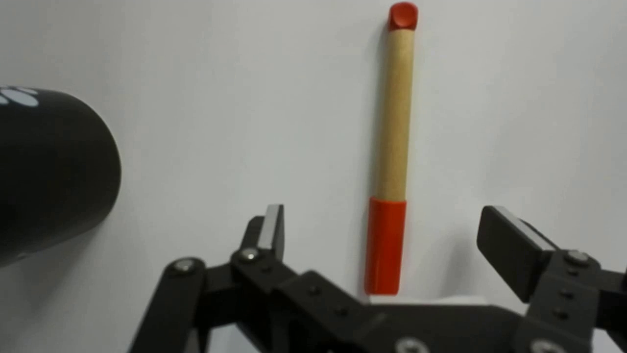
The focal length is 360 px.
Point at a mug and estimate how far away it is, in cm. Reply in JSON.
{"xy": [54, 172], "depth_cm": 16.2}
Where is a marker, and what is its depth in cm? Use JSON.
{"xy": [398, 117], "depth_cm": 17.1}
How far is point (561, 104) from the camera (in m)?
0.169
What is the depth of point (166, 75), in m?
0.198
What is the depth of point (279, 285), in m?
0.096
